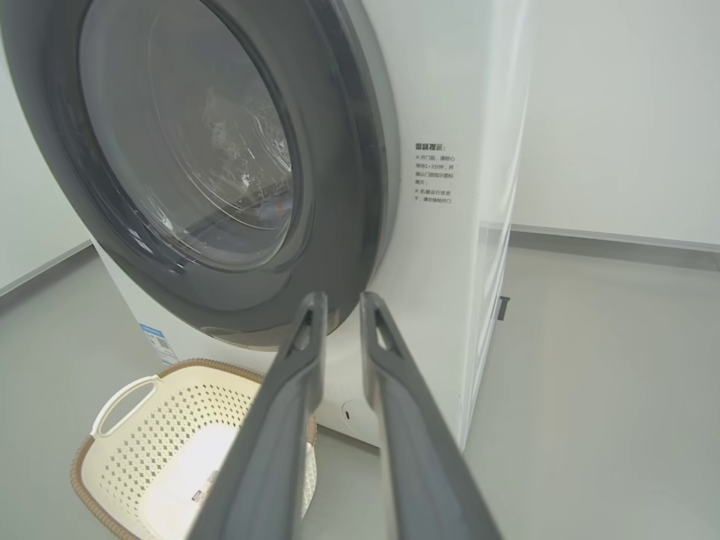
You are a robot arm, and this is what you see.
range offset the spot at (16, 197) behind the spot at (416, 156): 63.1 cm
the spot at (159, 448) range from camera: 52.7 cm
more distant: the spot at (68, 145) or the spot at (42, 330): The spot at (42, 330)
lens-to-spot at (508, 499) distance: 48.0 cm
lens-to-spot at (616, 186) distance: 84.4 cm
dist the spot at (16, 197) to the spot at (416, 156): 117.1 cm
